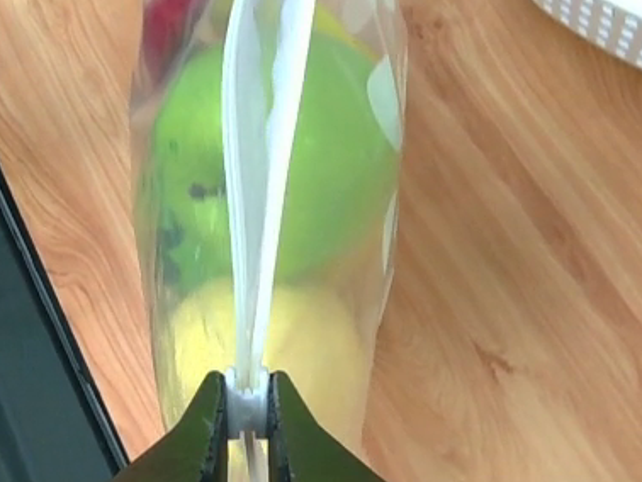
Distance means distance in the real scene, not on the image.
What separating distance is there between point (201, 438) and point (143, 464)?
0.012 metres

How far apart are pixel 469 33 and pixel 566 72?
0.188 feet

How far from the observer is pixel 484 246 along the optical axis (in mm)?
358

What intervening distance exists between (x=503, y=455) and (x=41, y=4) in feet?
1.357

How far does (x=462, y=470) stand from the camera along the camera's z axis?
1.085ft

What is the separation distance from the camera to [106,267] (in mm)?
395

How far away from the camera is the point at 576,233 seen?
35.2 centimetres

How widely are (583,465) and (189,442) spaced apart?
28.1cm

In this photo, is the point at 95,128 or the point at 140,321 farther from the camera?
the point at 95,128

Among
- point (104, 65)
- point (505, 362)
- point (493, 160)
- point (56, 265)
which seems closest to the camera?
point (505, 362)

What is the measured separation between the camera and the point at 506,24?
0.388 metres

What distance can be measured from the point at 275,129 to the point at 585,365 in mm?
258

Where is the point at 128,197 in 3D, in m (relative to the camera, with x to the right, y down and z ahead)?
(-0.120, -0.027, 0.404)

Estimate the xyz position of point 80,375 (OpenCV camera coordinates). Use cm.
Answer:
(-14.5, 8.1, 38.0)

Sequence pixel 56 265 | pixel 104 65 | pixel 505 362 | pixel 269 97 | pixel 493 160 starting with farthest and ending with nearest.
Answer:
1. pixel 104 65
2. pixel 56 265
3. pixel 493 160
4. pixel 505 362
5. pixel 269 97

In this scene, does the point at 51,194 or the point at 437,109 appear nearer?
the point at 437,109

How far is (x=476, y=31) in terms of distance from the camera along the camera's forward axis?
1.281ft

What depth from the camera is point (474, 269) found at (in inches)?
14.02

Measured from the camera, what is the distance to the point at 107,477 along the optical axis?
0.358 metres

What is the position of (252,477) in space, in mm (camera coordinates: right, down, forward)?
(-14, 49, 133)

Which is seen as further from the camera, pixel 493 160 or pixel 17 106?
pixel 17 106

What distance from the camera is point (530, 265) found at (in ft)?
1.154

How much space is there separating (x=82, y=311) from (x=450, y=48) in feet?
0.873
